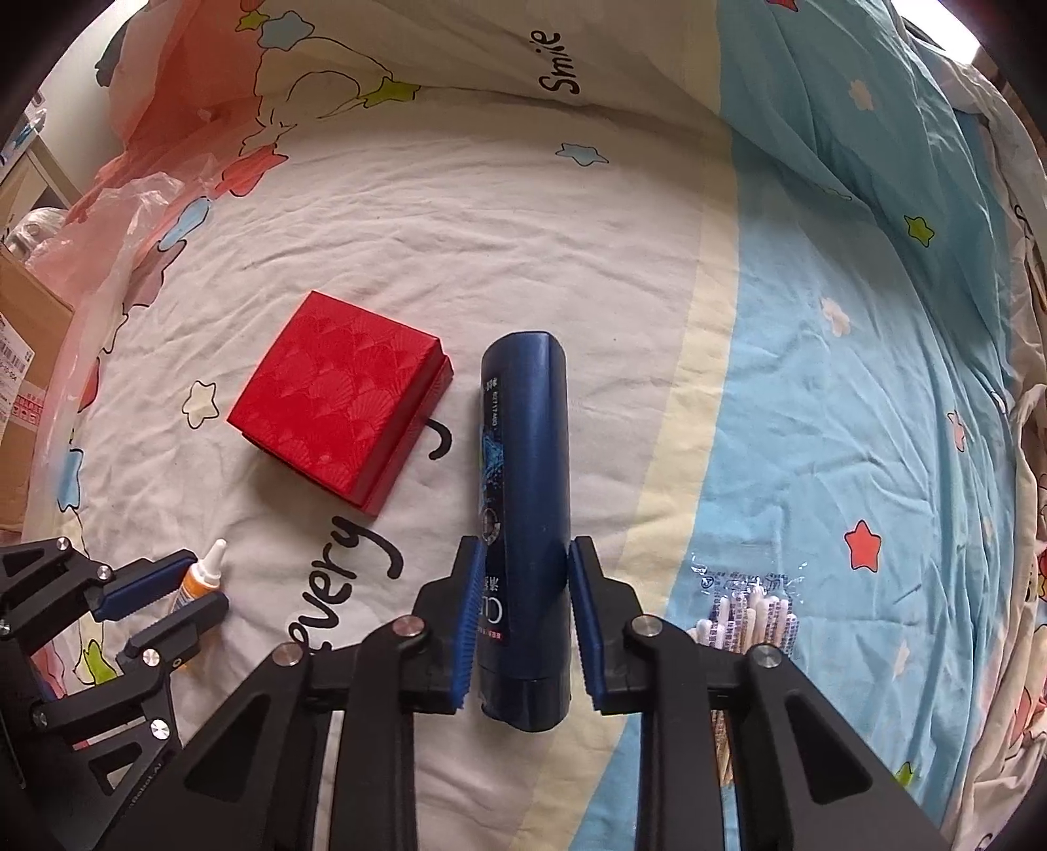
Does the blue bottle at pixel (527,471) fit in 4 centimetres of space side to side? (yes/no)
yes
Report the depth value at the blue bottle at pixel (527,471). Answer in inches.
around 4.9 inches
